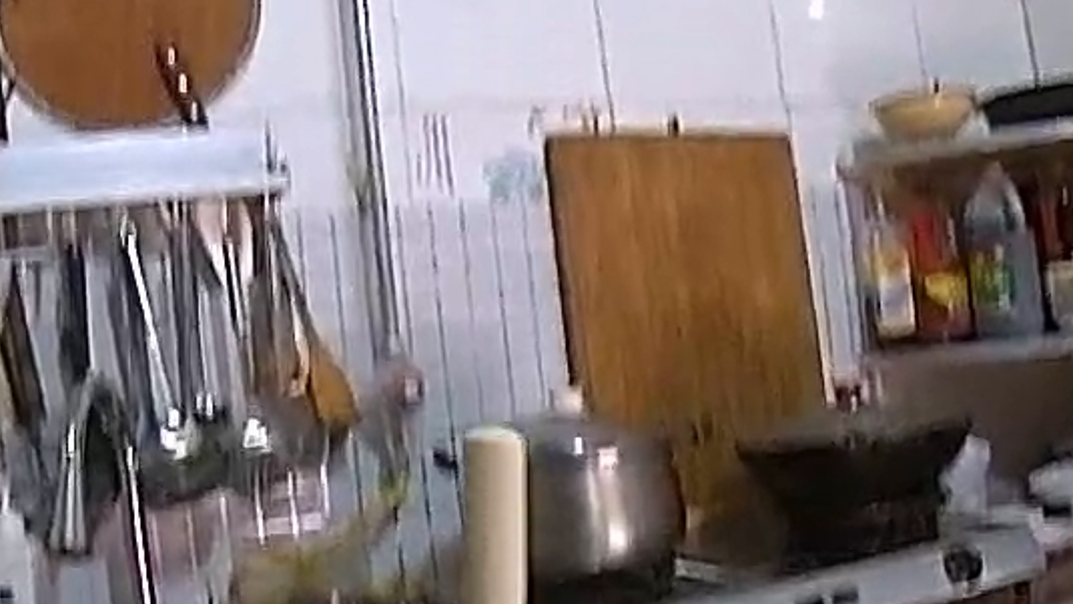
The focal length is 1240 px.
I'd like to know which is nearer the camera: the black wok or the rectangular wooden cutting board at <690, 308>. the black wok
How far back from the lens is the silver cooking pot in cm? 134.8cm
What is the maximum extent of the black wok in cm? 26.8cm
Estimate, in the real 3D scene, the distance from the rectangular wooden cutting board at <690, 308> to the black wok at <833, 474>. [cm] 43.6cm
